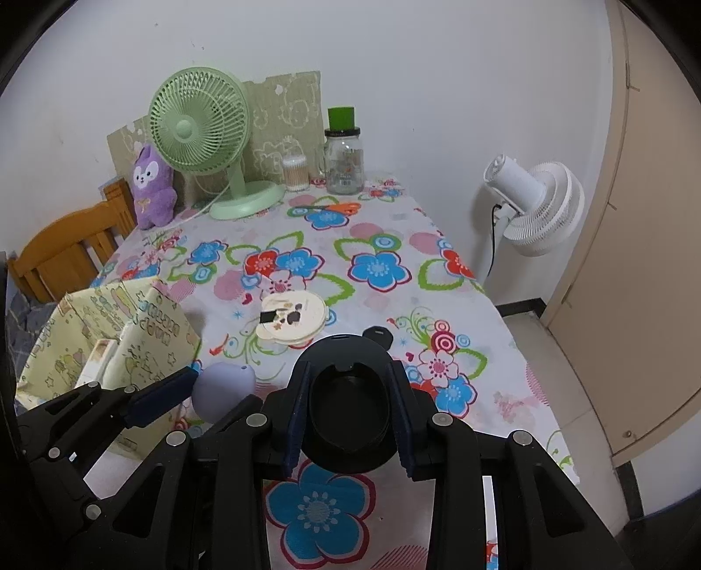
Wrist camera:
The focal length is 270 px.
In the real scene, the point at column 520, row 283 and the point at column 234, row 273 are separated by 116 centimeters, point to point.
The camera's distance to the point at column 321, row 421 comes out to 11 centimeters.
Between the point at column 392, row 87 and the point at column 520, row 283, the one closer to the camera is the point at column 392, row 87.
